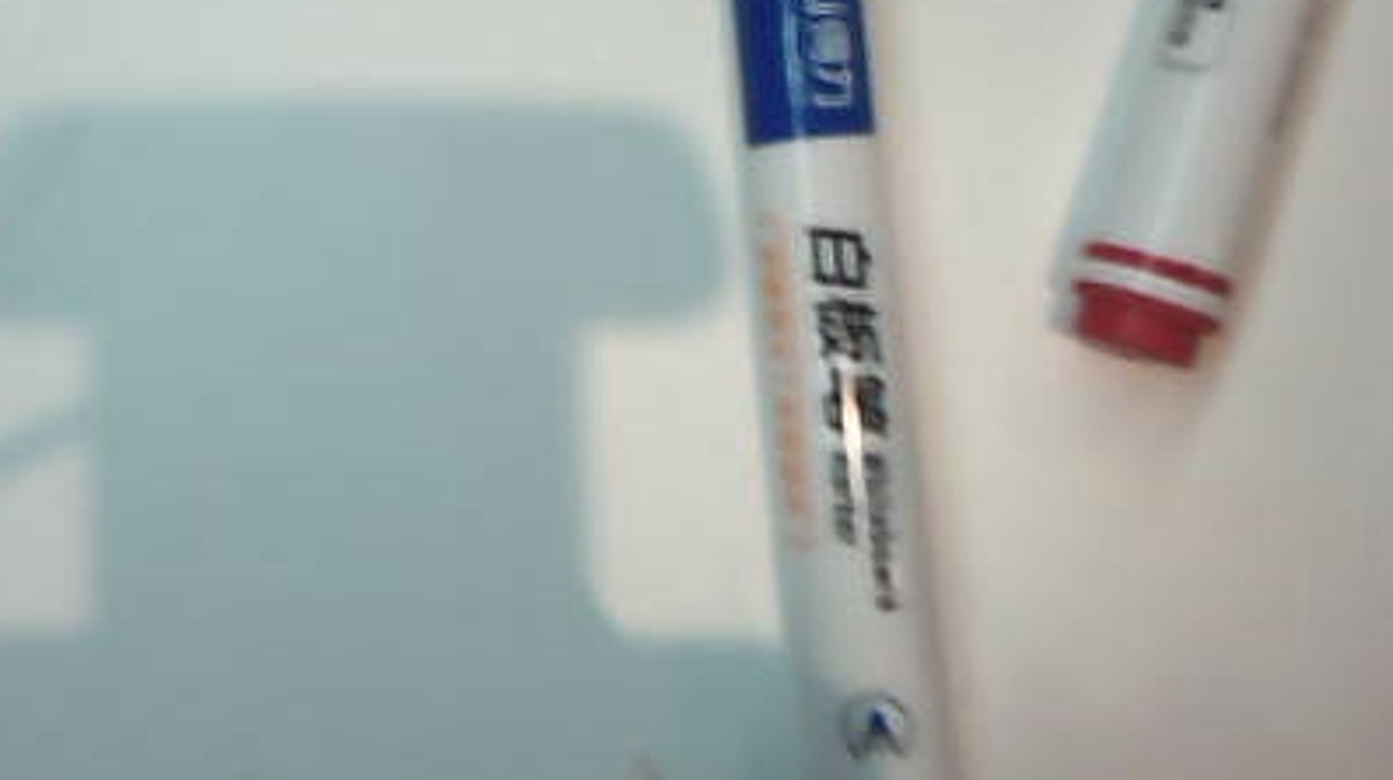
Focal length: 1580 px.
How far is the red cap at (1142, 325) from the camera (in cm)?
15.4
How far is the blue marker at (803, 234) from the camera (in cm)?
15.8
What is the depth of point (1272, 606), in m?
0.17
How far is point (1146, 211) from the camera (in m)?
0.16
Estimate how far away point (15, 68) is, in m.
0.18
